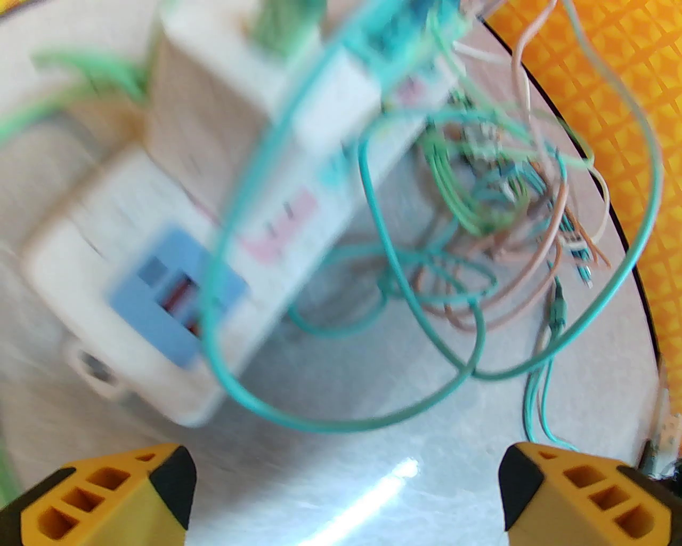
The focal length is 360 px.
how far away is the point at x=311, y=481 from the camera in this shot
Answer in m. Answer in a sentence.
The distance between the lens and the point at x=311, y=481 is 0.129 m.

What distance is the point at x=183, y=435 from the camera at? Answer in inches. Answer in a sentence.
From the viewpoint of this photo, the point at x=183, y=435 is 4.4 in away.

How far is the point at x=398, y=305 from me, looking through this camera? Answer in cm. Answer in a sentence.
The distance between the lens and the point at x=398, y=305 is 17.1 cm.

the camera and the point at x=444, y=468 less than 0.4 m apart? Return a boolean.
true

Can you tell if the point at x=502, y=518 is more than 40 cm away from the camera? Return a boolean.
false

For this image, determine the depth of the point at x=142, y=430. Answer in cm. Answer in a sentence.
Looking through the camera, the point at x=142, y=430 is about 10.6 cm away.

